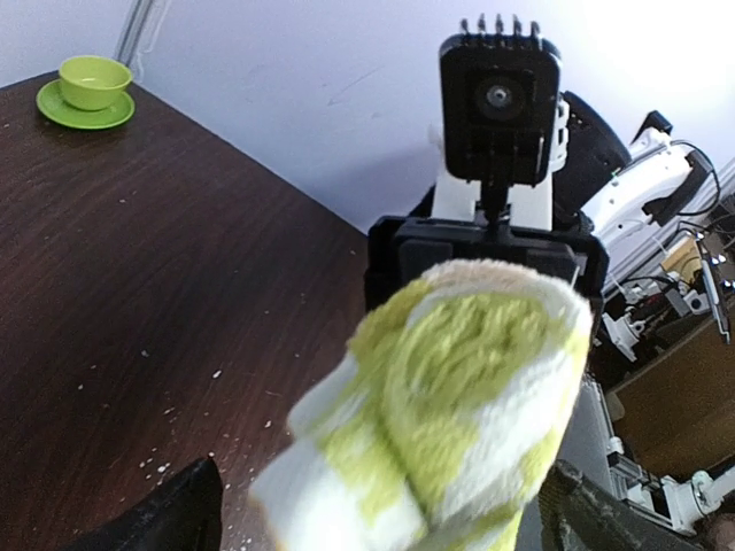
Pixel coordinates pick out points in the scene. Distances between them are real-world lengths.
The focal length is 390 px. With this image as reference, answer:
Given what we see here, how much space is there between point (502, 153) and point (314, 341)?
34.4 centimetres

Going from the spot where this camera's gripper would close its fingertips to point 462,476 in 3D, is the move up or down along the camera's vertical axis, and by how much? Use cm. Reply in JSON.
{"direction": "up", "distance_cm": 2.1}

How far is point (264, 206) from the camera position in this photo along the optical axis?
0.525m

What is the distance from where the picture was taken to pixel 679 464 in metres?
1.683

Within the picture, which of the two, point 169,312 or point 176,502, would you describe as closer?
point 176,502

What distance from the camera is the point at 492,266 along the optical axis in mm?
92

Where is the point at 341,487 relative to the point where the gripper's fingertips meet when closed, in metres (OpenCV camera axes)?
(-0.007, -0.021, -0.037)

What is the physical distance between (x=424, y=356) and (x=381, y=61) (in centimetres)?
57.9

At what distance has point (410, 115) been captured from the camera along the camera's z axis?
0.571 metres

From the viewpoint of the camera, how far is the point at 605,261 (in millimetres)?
129

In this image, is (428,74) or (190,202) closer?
(190,202)

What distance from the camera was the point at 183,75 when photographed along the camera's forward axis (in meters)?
0.574

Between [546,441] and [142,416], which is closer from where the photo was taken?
[546,441]

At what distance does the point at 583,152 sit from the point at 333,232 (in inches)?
17.49

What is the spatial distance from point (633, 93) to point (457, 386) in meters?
0.647

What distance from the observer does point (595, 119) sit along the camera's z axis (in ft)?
0.560

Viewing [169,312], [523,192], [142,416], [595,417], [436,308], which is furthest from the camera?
[595,417]

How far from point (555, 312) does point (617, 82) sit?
0.609 meters

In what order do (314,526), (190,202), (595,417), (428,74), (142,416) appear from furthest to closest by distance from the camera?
(595,417)
(428,74)
(190,202)
(142,416)
(314,526)

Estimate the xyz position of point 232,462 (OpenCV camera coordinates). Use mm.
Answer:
(-119, 143, 280)

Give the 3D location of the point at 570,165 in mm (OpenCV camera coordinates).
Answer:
(105, -66, 185)

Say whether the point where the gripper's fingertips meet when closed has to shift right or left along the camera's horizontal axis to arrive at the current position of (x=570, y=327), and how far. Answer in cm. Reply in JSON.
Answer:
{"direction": "right", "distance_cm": 3.6}

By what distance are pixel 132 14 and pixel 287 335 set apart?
2.121 ft

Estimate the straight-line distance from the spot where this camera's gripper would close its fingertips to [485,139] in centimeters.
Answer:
10.6

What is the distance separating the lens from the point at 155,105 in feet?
1.701

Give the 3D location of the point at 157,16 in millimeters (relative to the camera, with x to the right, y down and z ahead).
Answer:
(-397, -490, 505)

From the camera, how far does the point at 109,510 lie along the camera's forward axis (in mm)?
195
